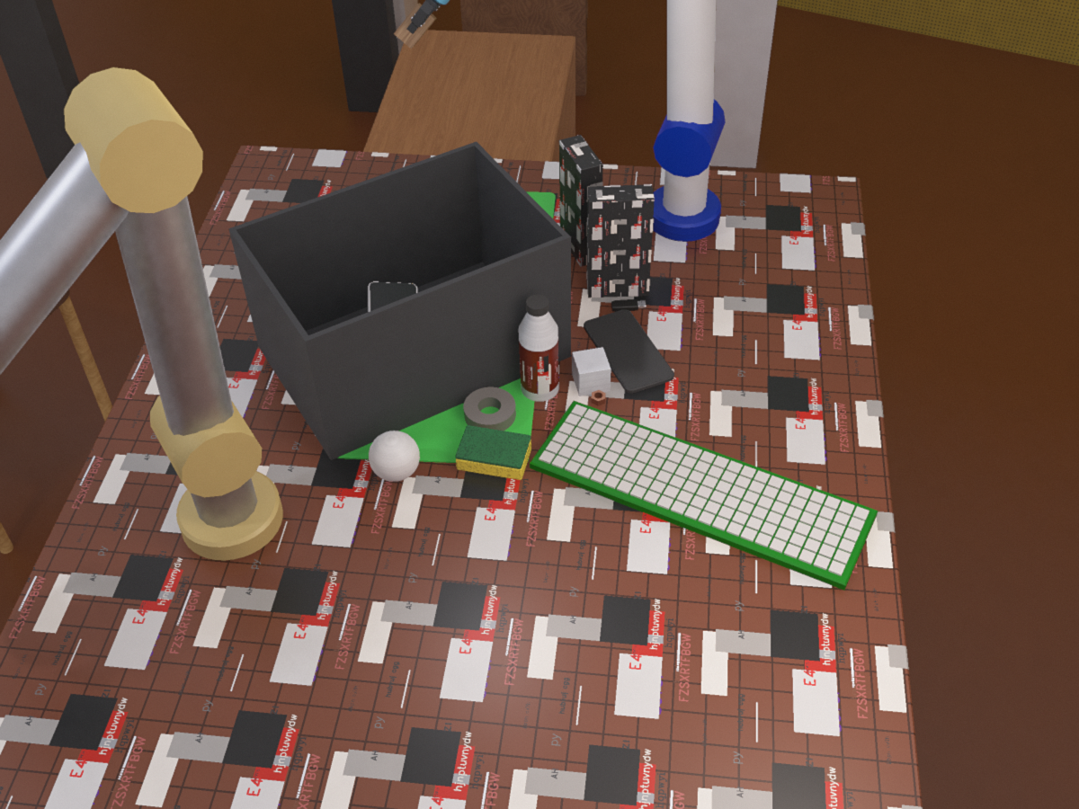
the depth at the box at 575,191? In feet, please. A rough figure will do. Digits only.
6
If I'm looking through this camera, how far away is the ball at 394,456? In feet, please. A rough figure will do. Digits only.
5
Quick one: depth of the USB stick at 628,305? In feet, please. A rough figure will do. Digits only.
6
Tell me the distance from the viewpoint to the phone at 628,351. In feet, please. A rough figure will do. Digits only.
6
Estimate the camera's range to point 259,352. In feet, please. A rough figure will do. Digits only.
6
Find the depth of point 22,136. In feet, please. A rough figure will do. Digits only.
13
